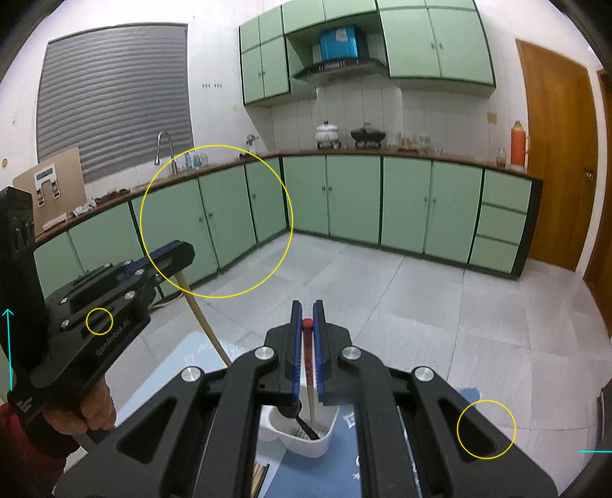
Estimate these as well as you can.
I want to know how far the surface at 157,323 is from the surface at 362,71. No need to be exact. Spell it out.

two hundred forty-four centimetres

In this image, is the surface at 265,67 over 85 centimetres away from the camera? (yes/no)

yes

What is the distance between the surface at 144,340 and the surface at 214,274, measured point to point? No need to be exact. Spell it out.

seventy-seven centimetres

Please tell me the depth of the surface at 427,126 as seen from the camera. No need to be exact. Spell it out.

one hundred sixty-three centimetres

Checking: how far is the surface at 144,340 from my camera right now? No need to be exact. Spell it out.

one hundred nine centimetres

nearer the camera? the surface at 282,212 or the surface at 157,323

the surface at 157,323

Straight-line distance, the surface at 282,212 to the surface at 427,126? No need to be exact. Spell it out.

one hundred fifty-eight centimetres

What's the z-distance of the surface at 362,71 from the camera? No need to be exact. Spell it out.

one hundred fifty-one centimetres

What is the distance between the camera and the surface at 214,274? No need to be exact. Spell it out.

one hundred seventy-two centimetres

